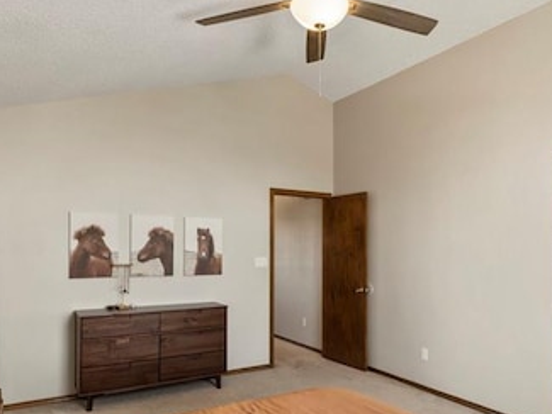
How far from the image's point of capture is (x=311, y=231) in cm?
671

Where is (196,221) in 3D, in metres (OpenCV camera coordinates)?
(-0.81, 0.17, 5.14)

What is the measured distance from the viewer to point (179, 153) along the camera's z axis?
512 centimetres

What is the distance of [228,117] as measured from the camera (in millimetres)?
5420

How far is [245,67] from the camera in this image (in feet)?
15.4

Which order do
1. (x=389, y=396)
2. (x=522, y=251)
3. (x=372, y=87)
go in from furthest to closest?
(x=372, y=87) > (x=389, y=396) > (x=522, y=251)

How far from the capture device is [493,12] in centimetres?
382

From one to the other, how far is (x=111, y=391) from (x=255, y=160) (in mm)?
2748

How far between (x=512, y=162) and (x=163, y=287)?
341 cm

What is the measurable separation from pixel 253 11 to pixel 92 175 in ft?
9.06

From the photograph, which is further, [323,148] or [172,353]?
[323,148]

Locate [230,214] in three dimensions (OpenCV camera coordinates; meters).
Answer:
(-0.48, 0.10, 5.32)

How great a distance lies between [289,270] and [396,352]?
8.68 ft

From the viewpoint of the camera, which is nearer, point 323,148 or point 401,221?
point 401,221

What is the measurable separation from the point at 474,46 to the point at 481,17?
30 cm

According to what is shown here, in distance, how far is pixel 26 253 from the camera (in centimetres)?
441

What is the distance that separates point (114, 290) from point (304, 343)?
296 cm

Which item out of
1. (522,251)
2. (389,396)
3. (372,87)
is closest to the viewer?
(522,251)

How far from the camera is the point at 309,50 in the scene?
2.96 metres

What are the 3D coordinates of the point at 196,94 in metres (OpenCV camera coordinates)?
(-0.80, -1.14, 5.27)

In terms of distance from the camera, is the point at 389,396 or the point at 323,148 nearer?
the point at 389,396

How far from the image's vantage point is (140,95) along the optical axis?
4.99 metres

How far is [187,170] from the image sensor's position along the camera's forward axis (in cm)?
515
